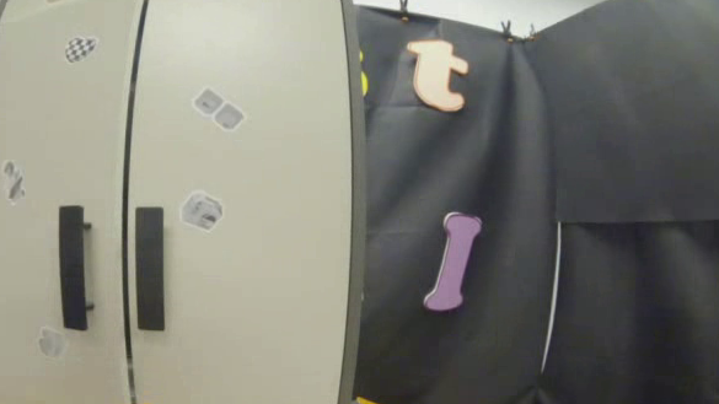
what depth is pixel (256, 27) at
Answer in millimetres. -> 434 millimetres
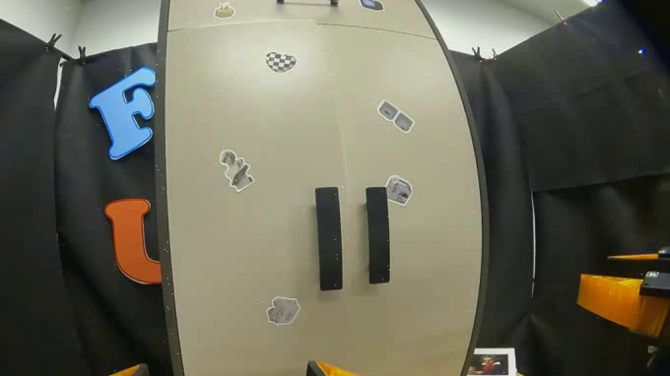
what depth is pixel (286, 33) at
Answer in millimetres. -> 348 millimetres
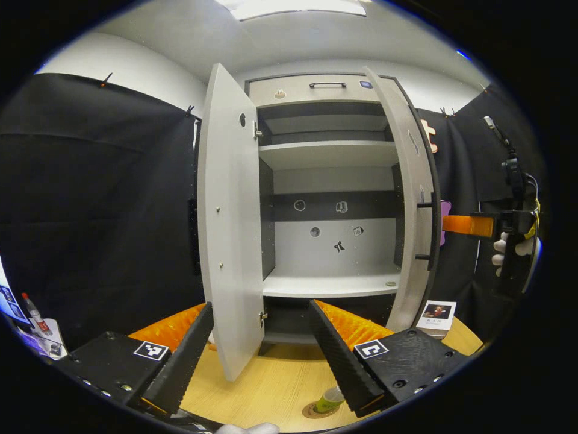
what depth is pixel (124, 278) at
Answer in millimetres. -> 589 millimetres
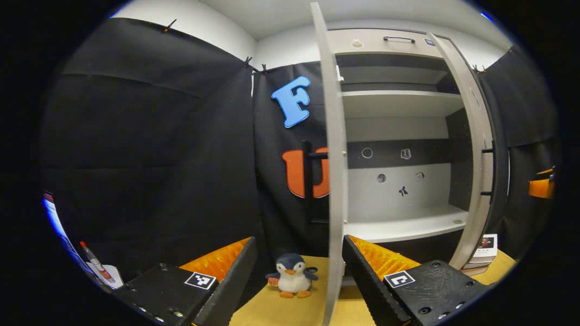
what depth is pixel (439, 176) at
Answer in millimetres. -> 516 millimetres
